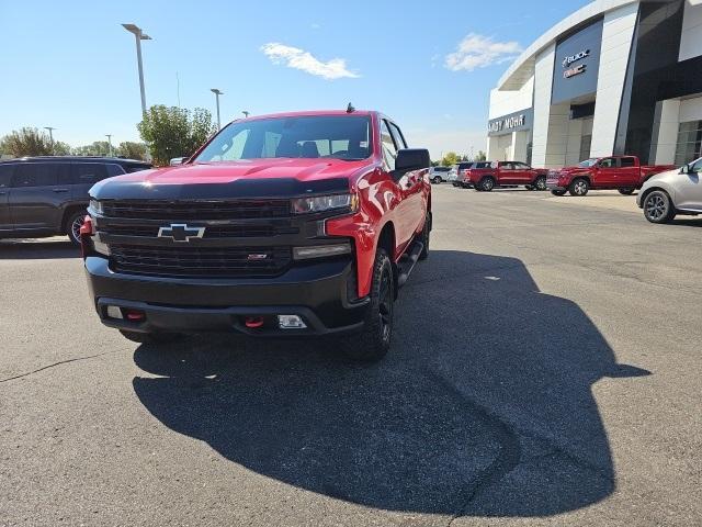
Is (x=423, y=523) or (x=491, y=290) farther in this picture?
(x=491, y=290)

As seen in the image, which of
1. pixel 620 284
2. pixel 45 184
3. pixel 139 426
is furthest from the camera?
pixel 45 184

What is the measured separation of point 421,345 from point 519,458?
1610 millimetres

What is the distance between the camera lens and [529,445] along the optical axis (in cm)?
263

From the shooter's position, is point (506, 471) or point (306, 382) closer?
point (506, 471)

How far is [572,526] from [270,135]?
3.86 m

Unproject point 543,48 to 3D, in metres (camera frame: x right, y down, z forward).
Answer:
(17.38, -19.36, 43.41)

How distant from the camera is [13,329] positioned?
4.63m

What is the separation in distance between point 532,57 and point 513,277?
47339 mm

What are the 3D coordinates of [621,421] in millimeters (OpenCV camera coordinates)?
(1615, 940, 2873)

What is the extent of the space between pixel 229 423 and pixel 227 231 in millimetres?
1156

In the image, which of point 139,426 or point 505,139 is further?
point 505,139

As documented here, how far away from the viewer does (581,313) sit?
5004mm

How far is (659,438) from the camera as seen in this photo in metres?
2.69

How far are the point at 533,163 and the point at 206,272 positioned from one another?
46171 millimetres

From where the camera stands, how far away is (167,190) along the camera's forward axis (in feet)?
9.73

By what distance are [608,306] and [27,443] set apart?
5302 mm

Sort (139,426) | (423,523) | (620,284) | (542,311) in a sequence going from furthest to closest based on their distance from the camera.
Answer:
1. (620,284)
2. (542,311)
3. (139,426)
4. (423,523)

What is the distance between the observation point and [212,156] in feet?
14.7

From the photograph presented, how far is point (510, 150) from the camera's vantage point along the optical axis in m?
57.1

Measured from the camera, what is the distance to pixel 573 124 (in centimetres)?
4125

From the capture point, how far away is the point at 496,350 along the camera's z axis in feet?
13.0

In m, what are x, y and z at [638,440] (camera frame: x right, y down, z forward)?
(1.60, 0.98, 2.67)
